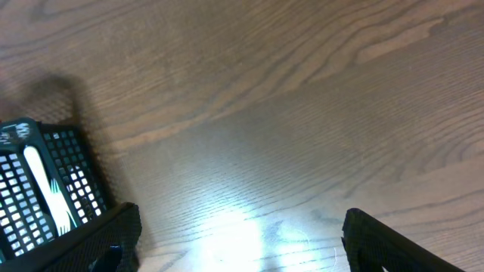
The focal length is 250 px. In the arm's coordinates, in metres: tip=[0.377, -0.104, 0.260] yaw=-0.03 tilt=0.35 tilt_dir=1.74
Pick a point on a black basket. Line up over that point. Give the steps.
Black basket: at (29, 227)
Spot straight below the gripper: (254, 142)
Offset right in the picture ≈ -0.334 m
Offset up in the picture ≈ -0.129 m
Picture right, in the arm's axes = (cos(yaw), sin(yaw)) = (cos(-0.03), sin(-0.03)) = (1.000, -0.030)
Picture up, in the arm's axes = (-sin(yaw), cos(yaw)) = (0.030, 1.000)
Move = offset right × picture right + offset up × picture up = -0.334 × (1.000, -0.030) + (-0.129) × (0.030, 1.000) = (-0.338, -0.119) m
Goal = tip + move = (0.377, -0.104) + (-0.338, -0.119) = (0.039, -0.223) m
Distance to move = √((-0.338)² + (-0.119)²) = 0.358 m
Already lined up (within 0.02 m)? 0.358 ≥ 0.02, so no
